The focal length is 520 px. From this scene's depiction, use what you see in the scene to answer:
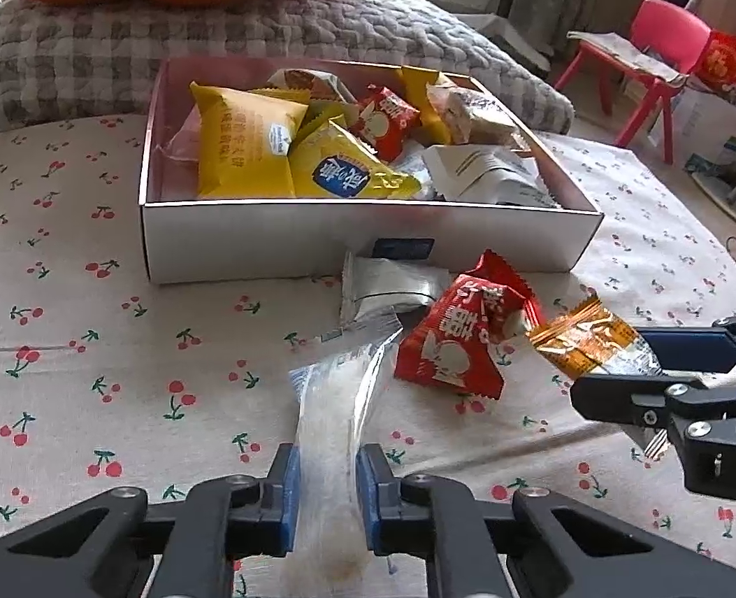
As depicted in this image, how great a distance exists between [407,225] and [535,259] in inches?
3.61

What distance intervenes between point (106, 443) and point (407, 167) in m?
0.240

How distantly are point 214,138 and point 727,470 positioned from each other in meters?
0.260

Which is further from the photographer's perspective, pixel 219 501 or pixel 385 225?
pixel 385 225

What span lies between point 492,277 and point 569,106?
364 millimetres

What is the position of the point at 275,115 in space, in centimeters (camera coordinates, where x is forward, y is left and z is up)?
(27.1, 5.0, 10.2)

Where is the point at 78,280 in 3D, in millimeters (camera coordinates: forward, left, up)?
(233, 145, 11)

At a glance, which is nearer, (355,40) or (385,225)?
(385,225)

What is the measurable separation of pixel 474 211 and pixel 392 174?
0.048 m

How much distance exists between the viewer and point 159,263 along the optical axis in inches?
9.00

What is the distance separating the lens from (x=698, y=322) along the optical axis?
31.5cm

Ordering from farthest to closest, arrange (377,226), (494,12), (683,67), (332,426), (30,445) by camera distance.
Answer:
(494,12) → (683,67) → (377,226) → (30,445) → (332,426)

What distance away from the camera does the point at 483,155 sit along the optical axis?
28.8 centimetres

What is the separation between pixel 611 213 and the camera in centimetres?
39.1

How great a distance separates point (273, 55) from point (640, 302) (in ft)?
1.068

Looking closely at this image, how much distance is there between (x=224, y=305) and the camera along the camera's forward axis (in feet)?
0.786

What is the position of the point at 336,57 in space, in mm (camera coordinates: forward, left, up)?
(396, 23, 199)

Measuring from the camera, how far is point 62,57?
0.314m

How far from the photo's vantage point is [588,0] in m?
1.870

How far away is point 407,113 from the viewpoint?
1.081 feet

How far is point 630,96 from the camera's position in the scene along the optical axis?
1.657 metres

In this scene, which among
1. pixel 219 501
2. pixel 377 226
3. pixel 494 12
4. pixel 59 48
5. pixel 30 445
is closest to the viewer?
pixel 219 501

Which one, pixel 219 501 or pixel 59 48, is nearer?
pixel 219 501
